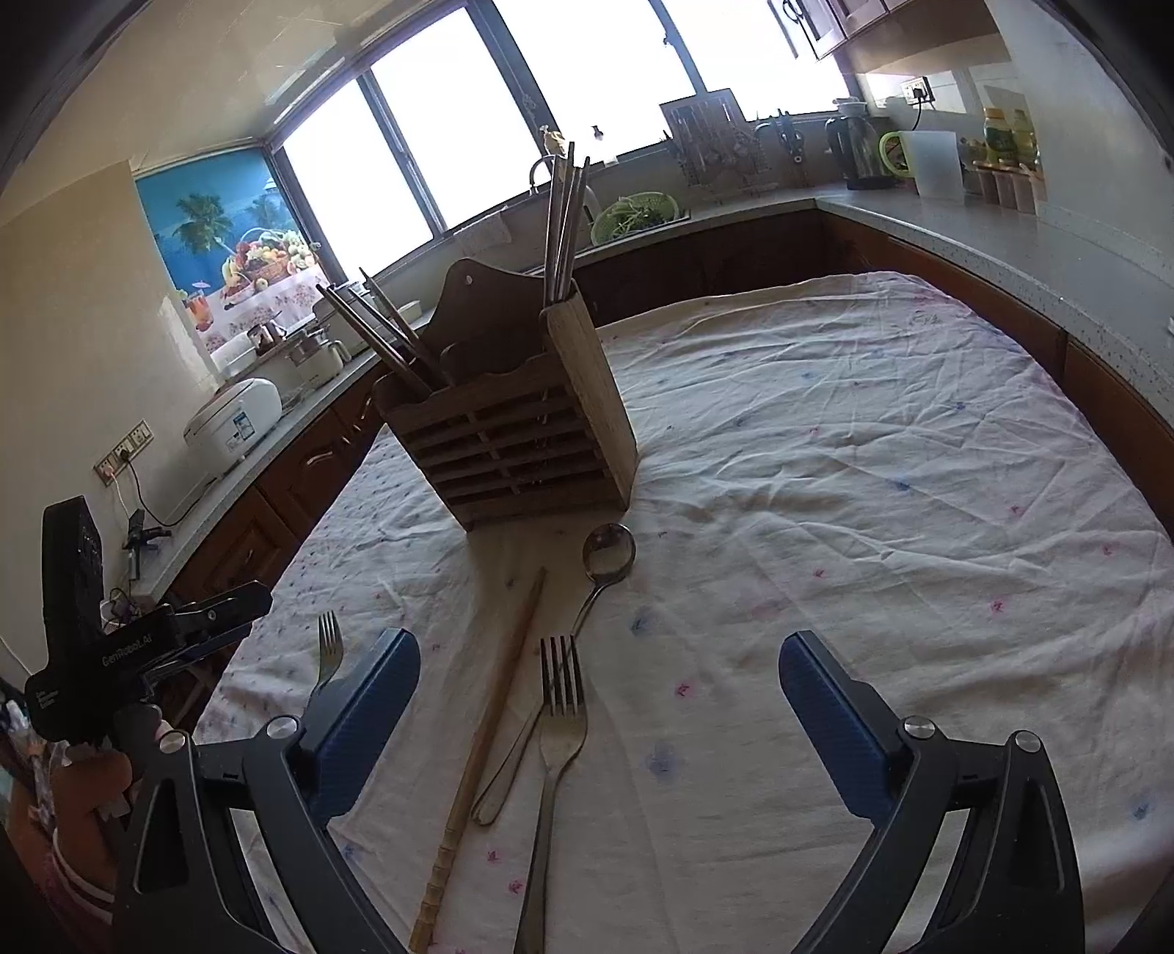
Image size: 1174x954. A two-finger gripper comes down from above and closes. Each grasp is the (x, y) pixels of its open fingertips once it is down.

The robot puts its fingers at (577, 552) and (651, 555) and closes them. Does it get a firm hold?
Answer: Yes

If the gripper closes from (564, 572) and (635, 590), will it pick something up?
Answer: No

